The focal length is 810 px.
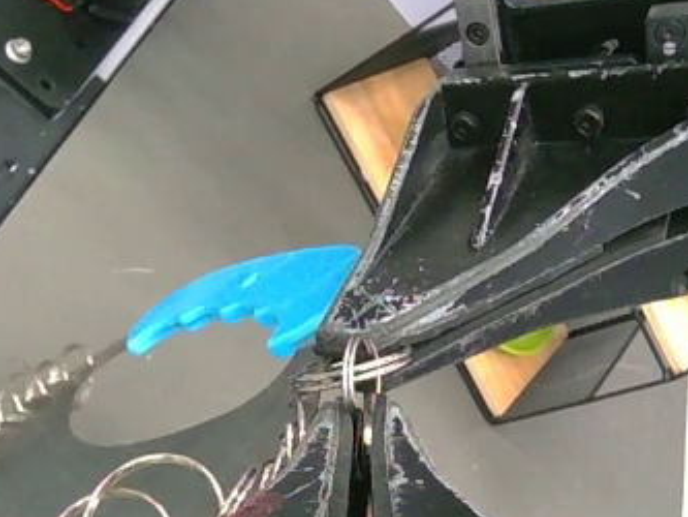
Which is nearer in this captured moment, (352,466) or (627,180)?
(352,466)

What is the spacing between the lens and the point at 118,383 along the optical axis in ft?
1.438

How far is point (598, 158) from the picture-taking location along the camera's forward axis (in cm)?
17.9

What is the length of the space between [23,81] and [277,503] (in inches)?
16.15

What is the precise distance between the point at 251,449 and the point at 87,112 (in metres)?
0.220

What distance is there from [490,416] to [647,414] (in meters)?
0.290

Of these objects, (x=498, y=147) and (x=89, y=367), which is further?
(x=89, y=367)

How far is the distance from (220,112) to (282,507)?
0.483m

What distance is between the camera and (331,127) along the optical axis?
2.053 ft

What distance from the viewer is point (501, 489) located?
0.633m

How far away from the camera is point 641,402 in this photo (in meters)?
0.843

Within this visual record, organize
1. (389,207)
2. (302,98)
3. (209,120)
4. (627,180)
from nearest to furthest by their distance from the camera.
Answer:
(627,180), (389,207), (209,120), (302,98)

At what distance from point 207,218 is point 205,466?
0.511 feet

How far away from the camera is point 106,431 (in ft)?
1.393

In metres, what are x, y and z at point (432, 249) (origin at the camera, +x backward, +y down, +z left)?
(-0.167, -0.002, -0.018)

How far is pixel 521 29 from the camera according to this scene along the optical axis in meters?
0.200

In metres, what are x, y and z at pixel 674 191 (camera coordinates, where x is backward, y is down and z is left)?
(-0.159, -0.013, -0.066)

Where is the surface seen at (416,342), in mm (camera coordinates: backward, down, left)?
(-154, 16, -14)

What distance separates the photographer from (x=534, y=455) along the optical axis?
0.676 meters

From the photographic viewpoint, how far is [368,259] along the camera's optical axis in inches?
6.65

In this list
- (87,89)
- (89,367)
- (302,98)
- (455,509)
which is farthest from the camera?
(302,98)

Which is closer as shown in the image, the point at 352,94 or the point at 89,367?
the point at 89,367

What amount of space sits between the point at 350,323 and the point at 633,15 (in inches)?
3.89
